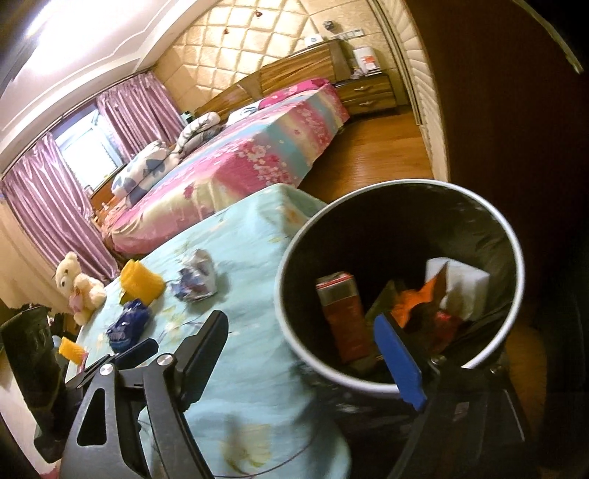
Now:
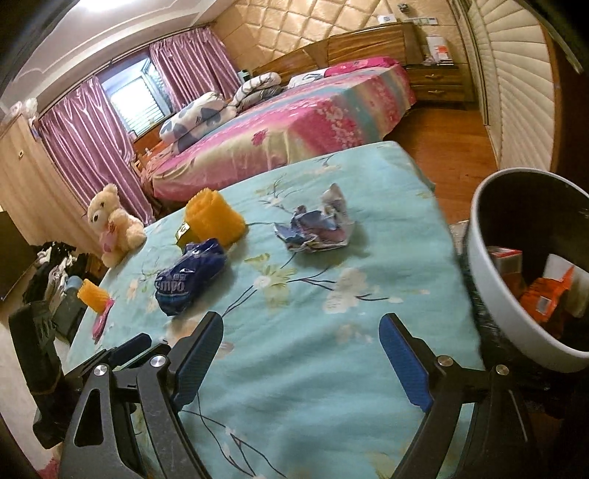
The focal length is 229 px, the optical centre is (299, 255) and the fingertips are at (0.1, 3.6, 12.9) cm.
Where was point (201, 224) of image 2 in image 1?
[130, 287]
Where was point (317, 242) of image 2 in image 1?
[192, 295]
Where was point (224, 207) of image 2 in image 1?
[144, 273]
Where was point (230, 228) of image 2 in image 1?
[151, 288]
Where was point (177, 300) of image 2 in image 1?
[123, 346]
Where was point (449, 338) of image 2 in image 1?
[267, 360]
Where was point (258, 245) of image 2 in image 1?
[170, 298]
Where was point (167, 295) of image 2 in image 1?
[116, 342]
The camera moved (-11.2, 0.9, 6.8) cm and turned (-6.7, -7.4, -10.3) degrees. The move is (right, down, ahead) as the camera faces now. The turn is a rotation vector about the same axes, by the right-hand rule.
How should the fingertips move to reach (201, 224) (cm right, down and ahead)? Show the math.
Same point in image 1: (130, 287)
Lens distortion: too large to triangulate
Estimated depth ≈ 25.3 cm
Right of the camera ≈ -11.7 cm
Down from the camera ≈ -3.8 cm
Offset = (right, down, depth) - fingertips = (-11.7, -3.8, 25.3) - (0.1, 3.6, 12.9) = (-11.8, -7.4, 12.4) cm
If I closed now, would that point be between the fingertips? no
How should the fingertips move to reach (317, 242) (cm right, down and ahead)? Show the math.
Same point in image 1: (192, 295)
Lens distortion: too large to triangulate
Estimated depth ≈ 19.9 cm
Right of the camera = (x - centre x) * depth / focal length = (317 - 299) * 19.9 / 229 = 1.6 cm
Down from the camera = (y - centre y) * depth / focal length = (242 - 255) * 19.9 / 229 = -1.1 cm
Offset = (right, down, depth) - fingertips = (1.6, -1.1, 19.9) - (0.1, 3.6, 12.9) = (1.5, -4.7, 7.0) cm
If I closed now, would that point be between the fingertips? no
